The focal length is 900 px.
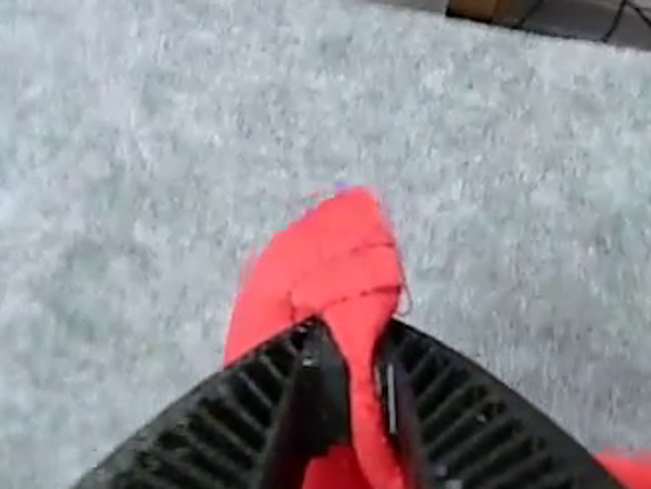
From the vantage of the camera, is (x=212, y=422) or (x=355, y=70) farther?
(x=355, y=70)

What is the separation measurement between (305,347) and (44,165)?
0.543ft

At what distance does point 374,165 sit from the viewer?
26.6 cm

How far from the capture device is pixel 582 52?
28.4 cm

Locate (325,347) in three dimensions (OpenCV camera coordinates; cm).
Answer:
(0.0, 1.4, 12.5)

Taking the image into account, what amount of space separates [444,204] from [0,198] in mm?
126

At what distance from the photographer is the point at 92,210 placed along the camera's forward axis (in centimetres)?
26.0

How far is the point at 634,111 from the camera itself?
10.82 inches

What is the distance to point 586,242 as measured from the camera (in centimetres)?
25.6

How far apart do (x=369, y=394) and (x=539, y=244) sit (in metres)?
0.145

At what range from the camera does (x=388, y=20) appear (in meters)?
0.289

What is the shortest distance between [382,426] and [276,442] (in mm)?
23

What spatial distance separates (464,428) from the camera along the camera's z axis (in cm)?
10.4

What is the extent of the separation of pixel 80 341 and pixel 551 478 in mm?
175

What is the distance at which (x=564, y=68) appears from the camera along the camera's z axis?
0.282m

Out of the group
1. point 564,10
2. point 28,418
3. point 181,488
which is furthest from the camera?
point 564,10

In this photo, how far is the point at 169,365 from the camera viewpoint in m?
0.242

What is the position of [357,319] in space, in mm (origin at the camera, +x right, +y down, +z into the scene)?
(5, 11, 129)

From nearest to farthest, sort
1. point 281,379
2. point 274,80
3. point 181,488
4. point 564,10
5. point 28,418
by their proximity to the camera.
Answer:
1. point 181,488
2. point 281,379
3. point 28,418
4. point 274,80
5. point 564,10

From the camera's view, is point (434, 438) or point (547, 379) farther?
point (547, 379)

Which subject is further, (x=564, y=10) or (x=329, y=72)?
(x=564, y=10)

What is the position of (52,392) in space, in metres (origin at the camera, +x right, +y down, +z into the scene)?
(-0.069, 0.037, 0.239)

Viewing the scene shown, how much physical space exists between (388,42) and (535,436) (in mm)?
205
